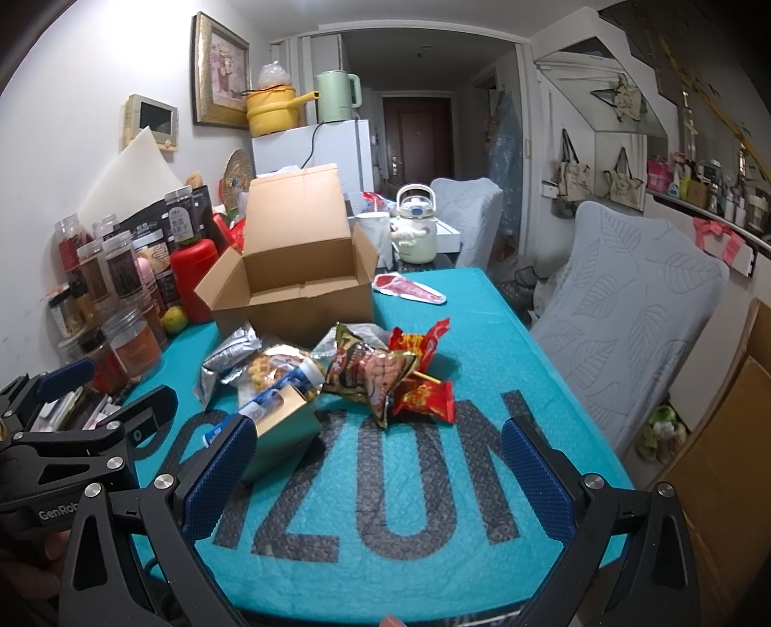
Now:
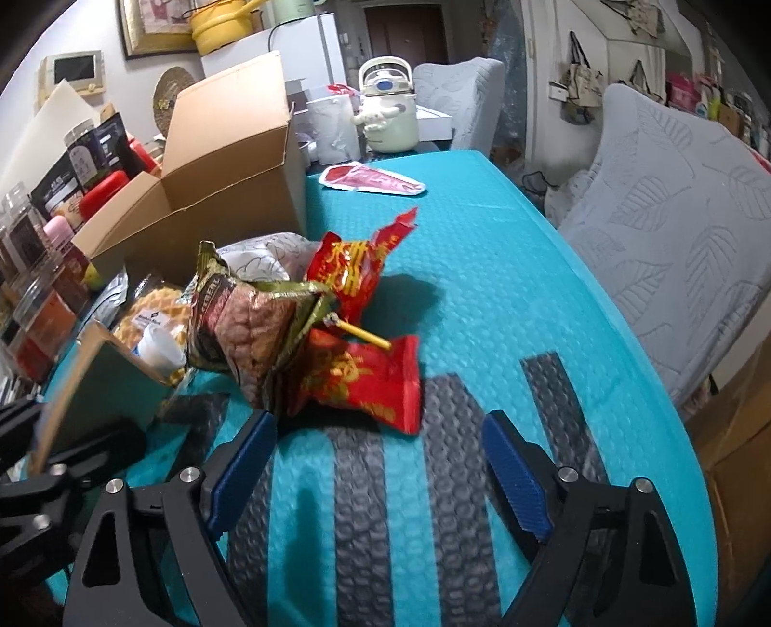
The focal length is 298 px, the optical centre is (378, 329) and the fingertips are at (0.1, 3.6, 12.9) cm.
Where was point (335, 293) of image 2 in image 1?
[418, 357]
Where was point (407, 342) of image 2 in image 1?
[446, 384]
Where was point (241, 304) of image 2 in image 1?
[380, 357]
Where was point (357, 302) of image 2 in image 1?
[422, 364]
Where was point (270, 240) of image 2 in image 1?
[369, 328]
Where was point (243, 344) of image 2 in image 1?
[380, 375]
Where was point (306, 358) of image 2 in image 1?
[403, 386]
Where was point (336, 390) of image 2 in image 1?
[419, 401]
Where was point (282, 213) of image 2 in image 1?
[365, 311]
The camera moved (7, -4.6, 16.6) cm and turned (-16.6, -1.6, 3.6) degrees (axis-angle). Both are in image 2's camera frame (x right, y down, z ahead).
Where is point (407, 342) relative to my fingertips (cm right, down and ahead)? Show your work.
Same point in image 1: (446, 384)
Lens distortion: small
Corrected for the turn = (446, 384) rotated by (16.6, 1.6, -3.6) degrees = (455, 292)
Parallax in y = 292 - 342 = -50 px
Pixels from centre = 292 - 329 = -37 px
Depth = (focal length * move down - pixels from centre * move ahead) / parallax = (298 * (-4.6) - (-37) * 16.6) / (-50) = (-1370.8 - (-614.2)) / (-50) = -756.6 / (-50) = 15.1 cm
Right of the camera = (x - centre x) * depth / focal length = (407 - 378) * 15.1 / 298 = 1.5 cm
Down from the camera = (y - centre y) * depth / focal length = (342 - 329) * 15.1 / 298 = 0.7 cm
From the fingertips = (right, down, depth) - fingertips = (1.5, 0.7, 15.1) - (0.1, 3.6, 12.9) = (1.4, -2.9, 2.2) cm
Between the fingers? no
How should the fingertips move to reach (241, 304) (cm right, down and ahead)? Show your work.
Same point in image 1: (380, 357)
Lens distortion: small
Corrected for the turn = (380, 357) rotated by (16.6, 1.6, -3.6) degrees = (387, 269)
Parallax in x = 387 - 241 = 146 px
Pixels from centre = 387 - 378 = 9 px
Depth = (focal length * move right - pixels from centre * move ahead) / parallax = (298 * 7 - 9 * 16.6) / 146 = (2086 - 149.4) / 146 = 1936.6 / 146 = 13.3 cm
Right of the camera ≈ -6.7 cm
Down from the camera ≈ -1.2 cm
From the fingertips = (right, down, depth) - fingertips = (-6.7, -1.2, 13.3) - (0.1, 3.6, 12.9) = (-6.8, -4.8, 0.4) cm
Between the fingers? no
